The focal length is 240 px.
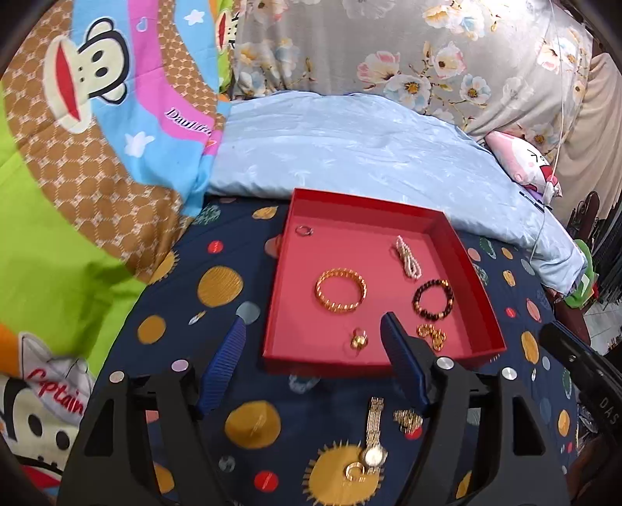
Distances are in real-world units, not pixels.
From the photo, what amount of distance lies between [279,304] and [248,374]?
0.272 ft

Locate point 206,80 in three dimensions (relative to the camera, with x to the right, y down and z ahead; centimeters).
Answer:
(-27.9, -45.6, 46.8)

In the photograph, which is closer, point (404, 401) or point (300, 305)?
point (404, 401)

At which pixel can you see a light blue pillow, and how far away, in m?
(350, 148), 0.521 m

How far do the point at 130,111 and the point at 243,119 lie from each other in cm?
37.0

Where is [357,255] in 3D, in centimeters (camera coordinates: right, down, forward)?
(6.3, 0.3, 32.1)

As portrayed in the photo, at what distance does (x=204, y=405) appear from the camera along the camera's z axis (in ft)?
0.197

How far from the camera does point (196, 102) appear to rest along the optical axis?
434 mm

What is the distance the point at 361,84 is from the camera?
875 mm

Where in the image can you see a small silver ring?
(304,230)

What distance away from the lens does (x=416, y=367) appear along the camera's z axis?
0.235 feet

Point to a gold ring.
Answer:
(358,339)

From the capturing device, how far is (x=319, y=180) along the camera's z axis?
0.386 meters

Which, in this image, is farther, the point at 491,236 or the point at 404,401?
the point at 491,236

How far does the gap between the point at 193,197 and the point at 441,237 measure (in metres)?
0.401

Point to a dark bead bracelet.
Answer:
(432, 299)

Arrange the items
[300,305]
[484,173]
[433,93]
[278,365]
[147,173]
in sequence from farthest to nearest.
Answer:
[433,93], [484,173], [147,173], [300,305], [278,365]

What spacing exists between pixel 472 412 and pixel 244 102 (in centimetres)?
98.8

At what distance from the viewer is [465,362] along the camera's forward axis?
0.603 feet

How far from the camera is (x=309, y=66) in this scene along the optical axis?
821 mm

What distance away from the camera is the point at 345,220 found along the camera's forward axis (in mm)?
367

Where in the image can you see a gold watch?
(373, 439)

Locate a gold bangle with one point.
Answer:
(340, 291)
